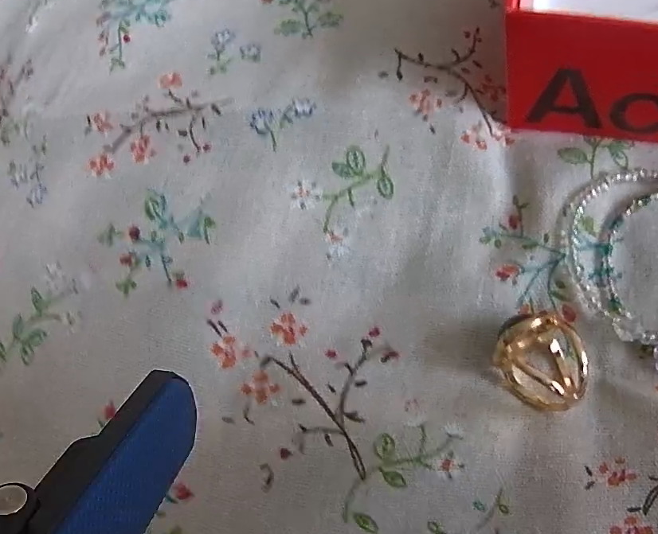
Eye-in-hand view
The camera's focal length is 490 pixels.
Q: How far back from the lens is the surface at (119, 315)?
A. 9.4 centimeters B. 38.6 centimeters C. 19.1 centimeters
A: C
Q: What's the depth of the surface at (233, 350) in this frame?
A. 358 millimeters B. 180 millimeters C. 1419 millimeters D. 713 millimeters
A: B
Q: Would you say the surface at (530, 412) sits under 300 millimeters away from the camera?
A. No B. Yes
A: B
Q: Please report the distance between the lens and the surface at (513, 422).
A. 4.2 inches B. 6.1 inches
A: B
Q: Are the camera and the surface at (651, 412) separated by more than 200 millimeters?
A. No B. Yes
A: A
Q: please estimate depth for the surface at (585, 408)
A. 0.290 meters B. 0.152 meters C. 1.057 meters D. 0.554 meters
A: B
